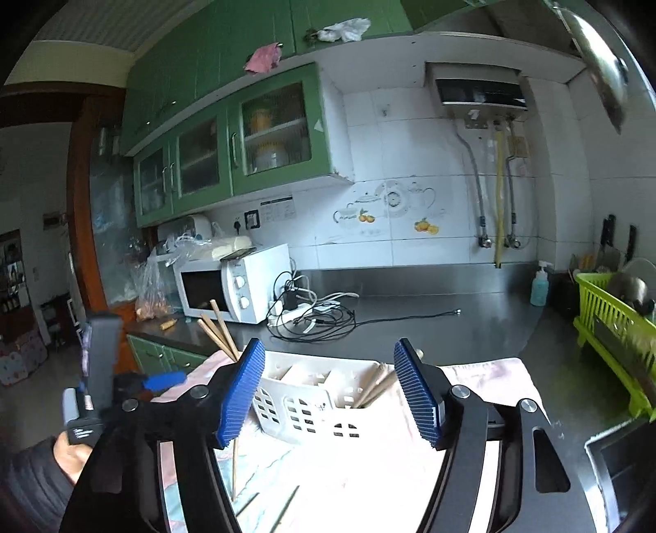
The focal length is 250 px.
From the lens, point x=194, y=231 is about 43.0 in away.
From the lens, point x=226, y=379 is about 3.4 in away.
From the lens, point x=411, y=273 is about 39.1 in away.
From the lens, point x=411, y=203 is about 36.9 in away.
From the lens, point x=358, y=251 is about 41.7 in away.
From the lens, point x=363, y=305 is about 38.1 in away.
